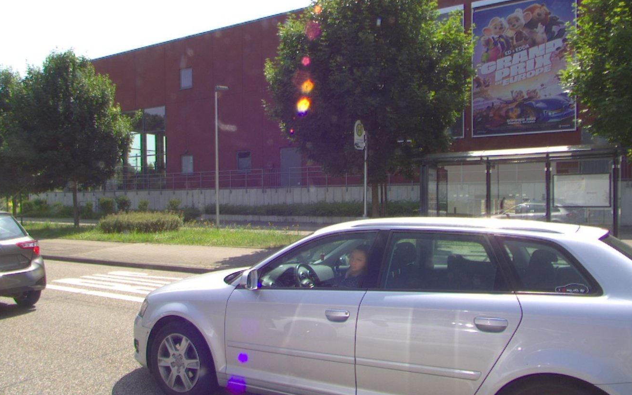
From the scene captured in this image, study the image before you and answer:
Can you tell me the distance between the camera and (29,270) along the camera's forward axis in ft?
21.1

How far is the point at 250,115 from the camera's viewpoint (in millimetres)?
29951

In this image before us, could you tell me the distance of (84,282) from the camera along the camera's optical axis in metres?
9.11

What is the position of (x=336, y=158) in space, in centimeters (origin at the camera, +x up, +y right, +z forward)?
(109, 56, 1377)

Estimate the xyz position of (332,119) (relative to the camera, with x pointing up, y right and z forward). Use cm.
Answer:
(200, 41, 1270)

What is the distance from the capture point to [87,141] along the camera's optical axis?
66.5 feet

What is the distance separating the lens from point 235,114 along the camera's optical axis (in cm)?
3042

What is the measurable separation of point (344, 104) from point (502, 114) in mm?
13638

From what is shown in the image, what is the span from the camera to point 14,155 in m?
19.9

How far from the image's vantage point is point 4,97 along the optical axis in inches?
920

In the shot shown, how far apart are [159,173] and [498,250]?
1208 inches

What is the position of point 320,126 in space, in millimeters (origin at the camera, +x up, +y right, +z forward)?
(1892, 107, 13112)

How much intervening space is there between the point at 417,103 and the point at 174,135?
960 inches

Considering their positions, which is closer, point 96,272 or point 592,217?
point 96,272

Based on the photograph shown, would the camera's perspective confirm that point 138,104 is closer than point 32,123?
No

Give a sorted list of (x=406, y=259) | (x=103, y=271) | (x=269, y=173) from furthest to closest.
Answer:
(x=269, y=173) > (x=103, y=271) > (x=406, y=259)

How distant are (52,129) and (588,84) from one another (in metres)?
19.7

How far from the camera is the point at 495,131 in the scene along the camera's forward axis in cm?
2367

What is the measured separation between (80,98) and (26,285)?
1600 centimetres

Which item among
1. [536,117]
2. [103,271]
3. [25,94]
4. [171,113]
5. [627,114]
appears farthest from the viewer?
[171,113]

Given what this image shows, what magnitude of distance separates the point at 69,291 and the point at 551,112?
21673mm

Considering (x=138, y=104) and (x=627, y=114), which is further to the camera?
(x=138, y=104)

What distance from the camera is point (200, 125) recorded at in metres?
31.7
